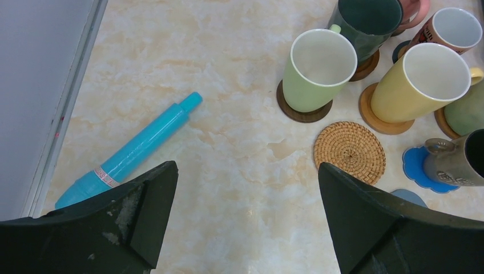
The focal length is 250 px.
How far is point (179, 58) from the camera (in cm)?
41.1
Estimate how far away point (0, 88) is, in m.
0.326
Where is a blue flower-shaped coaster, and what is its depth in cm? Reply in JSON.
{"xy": [419, 165], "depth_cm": 36.6}
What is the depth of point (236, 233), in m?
0.333
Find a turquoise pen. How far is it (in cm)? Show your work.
Pixel: (131, 151)
Edge pixels: (123, 146), (139, 166)
Span in the image = √((139 - 123)² + (166 - 146)²) = 26 px
True span ≈ 3.3 cm
Distance from the camera = focal length · true span / span in the image = 250 · 3.3 / 26 = 31.7 cm
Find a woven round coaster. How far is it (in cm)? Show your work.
Pixel: (349, 151)
Edge pixels: (315, 139), (385, 160)
Span in the image = √((385 - 315)² + (160 - 139)²) = 73 px
True span ≈ 10.8 cm
Distance from the camera = focal length · true span / span in the image = 250 · 10.8 / 73 = 37.0 cm
